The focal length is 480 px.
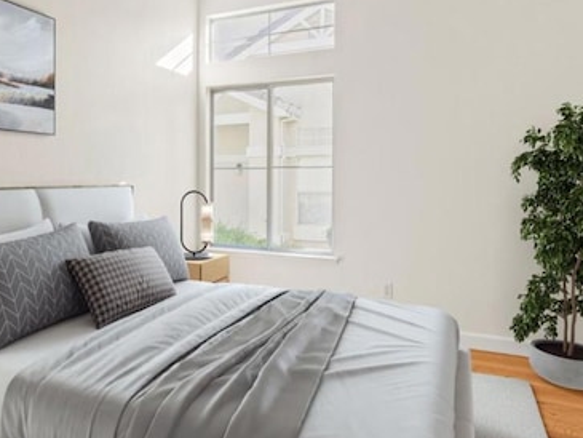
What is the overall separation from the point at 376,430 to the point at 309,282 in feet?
9.29

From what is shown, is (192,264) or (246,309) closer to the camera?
(246,309)

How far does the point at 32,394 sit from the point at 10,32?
1.95 metres

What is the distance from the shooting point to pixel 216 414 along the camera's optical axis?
1.34 metres

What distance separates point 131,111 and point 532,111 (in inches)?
113

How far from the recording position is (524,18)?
351 centimetres

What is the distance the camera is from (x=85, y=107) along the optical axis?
9.87 ft

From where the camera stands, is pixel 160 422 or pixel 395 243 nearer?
pixel 160 422

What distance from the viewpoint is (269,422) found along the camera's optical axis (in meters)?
1.31

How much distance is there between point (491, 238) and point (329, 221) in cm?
121

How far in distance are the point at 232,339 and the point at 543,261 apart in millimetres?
2097

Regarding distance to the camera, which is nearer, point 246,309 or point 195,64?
point 246,309

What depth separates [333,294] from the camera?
2.54 m

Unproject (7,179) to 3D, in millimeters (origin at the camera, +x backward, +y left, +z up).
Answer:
(-2487, 1581, 215)

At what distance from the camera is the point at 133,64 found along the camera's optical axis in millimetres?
3448

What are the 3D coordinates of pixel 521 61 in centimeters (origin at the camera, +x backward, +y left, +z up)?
(-353, -159, 112)

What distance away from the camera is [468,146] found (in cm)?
369

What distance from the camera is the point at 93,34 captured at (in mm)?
3030

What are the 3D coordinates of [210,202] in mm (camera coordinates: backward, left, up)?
(-4424, 773, 163)

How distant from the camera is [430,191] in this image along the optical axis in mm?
3799

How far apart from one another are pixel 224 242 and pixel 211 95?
55.0 inches

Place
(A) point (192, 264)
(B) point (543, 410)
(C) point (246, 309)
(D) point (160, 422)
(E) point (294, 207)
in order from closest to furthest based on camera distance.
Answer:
1. (D) point (160, 422)
2. (C) point (246, 309)
3. (B) point (543, 410)
4. (A) point (192, 264)
5. (E) point (294, 207)

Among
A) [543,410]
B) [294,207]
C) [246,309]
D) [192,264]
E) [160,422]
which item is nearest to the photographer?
[160,422]
